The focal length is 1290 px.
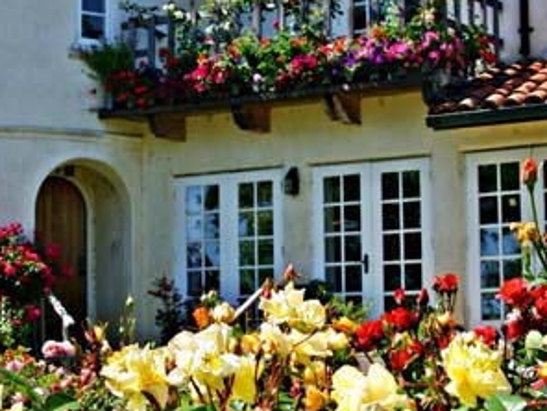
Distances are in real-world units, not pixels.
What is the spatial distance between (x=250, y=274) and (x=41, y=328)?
257 centimetres

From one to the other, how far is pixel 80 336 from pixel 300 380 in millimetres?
12699

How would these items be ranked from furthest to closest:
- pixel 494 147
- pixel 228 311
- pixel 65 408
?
pixel 494 147
pixel 228 311
pixel 65 408

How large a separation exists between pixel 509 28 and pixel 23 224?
5995 millimetres

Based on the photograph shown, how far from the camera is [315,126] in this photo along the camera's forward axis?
1477 cm

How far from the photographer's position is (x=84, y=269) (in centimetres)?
1649

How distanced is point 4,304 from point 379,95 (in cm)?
459

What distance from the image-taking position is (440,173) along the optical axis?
13882mm

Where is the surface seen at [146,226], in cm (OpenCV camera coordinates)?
(-158, 26, 1608)

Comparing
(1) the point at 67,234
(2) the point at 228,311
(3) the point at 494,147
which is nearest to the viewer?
(2) the point at 228,311

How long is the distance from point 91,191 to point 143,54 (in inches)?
80.4

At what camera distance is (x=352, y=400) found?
2002mm

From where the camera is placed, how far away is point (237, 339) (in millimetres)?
2854

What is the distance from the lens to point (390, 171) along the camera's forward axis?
14267 mm

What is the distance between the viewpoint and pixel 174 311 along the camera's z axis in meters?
15.4

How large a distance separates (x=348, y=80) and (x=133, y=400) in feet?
37.3

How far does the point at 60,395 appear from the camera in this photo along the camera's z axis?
246 cm

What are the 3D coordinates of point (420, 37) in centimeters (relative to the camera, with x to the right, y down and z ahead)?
(153, -174, 1337)

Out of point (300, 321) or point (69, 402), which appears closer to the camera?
point (69, 402)

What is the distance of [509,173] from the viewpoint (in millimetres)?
13536

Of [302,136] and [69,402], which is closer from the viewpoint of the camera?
[69,402]

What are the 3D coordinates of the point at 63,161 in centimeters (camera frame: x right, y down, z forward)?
(-249, -51, 1525)

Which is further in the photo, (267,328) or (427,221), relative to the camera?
(427,221)
